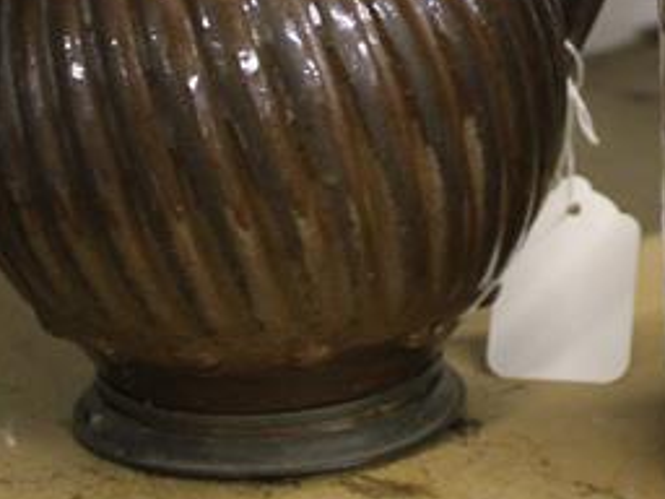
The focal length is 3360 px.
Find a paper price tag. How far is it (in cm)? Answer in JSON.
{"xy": [567, 292], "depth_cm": 79.6}
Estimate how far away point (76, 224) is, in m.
0.694
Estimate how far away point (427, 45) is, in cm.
70.2
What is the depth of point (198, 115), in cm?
68.3
